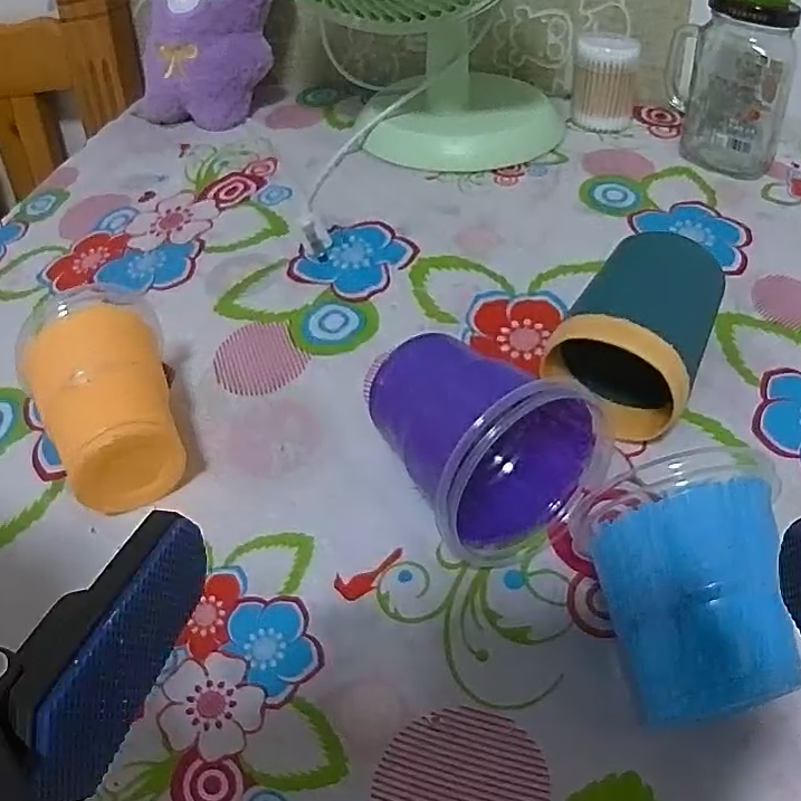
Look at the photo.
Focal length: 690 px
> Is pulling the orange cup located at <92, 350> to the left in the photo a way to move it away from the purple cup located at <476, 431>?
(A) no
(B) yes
B
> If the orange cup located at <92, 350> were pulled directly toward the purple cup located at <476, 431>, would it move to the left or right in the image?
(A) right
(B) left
A
